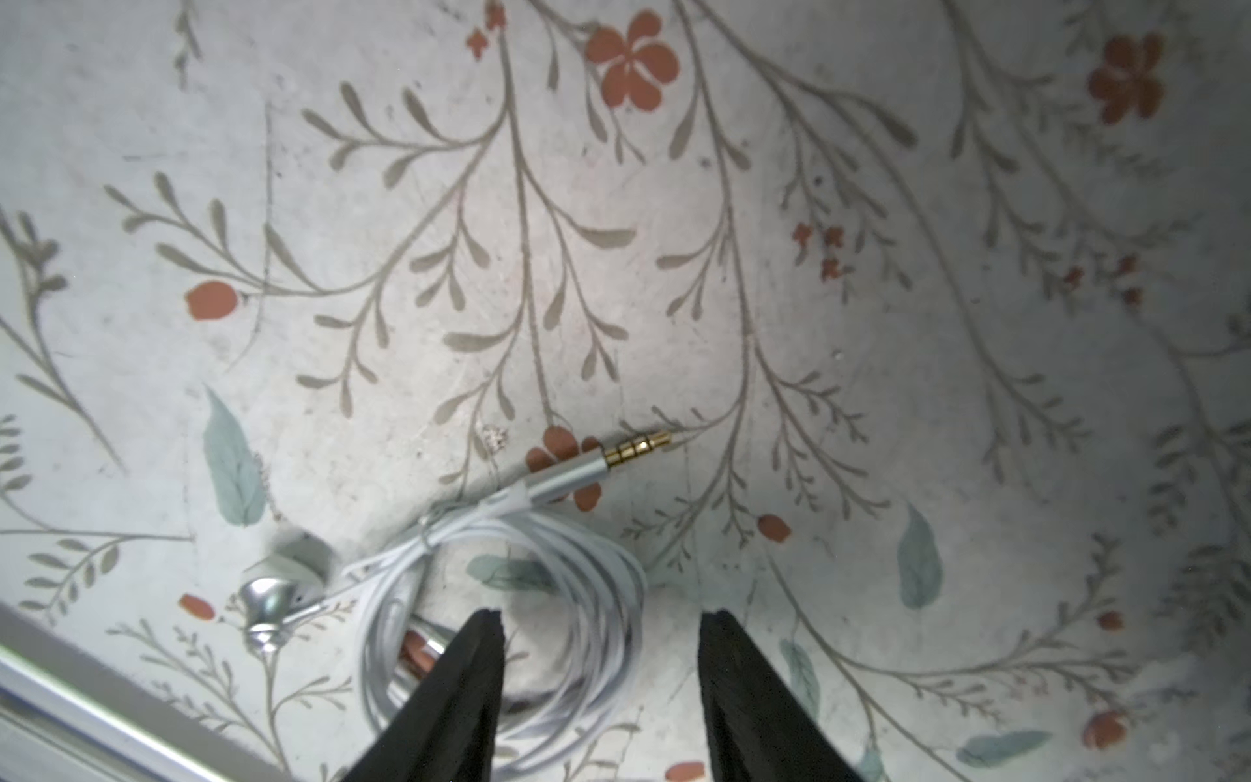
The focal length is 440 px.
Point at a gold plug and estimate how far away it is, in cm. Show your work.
Position in the image: (636, 446)
Opposite edges: (605, 460), (669, 433)
Size in pixels = √((669 - 605)² + (460 - 433)²) = 69 px
True size ≈ 1.5 cm
Depth = focal length · true size / size in pixels = 440 · 1.5 / 69 = 9.6 cm
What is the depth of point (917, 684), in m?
0.111
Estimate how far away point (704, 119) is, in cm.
8.2
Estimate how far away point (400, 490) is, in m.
0.099
